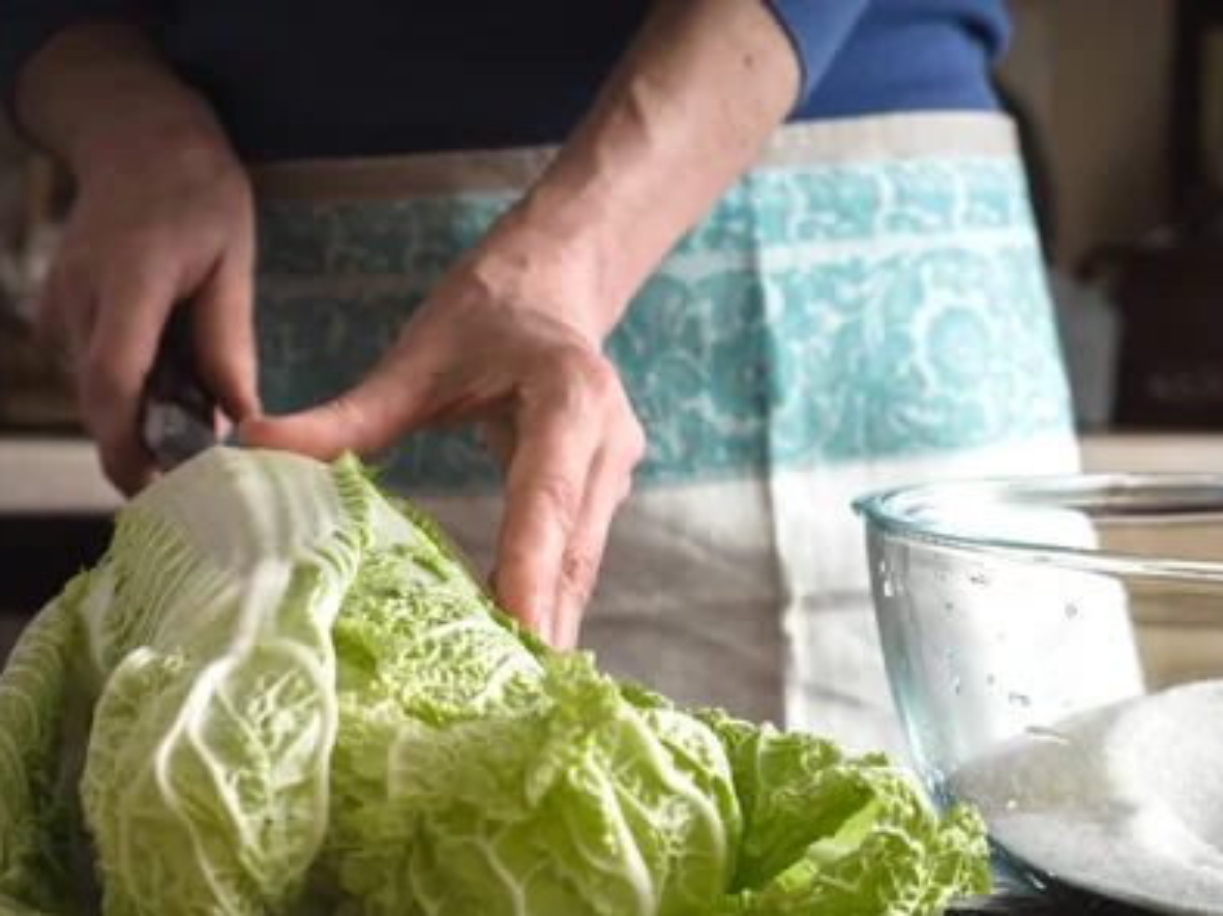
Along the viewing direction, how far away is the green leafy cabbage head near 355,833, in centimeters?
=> 102.8 cm
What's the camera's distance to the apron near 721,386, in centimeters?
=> 157.4 cm
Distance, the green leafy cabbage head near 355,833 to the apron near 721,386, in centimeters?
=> 58.0 cm
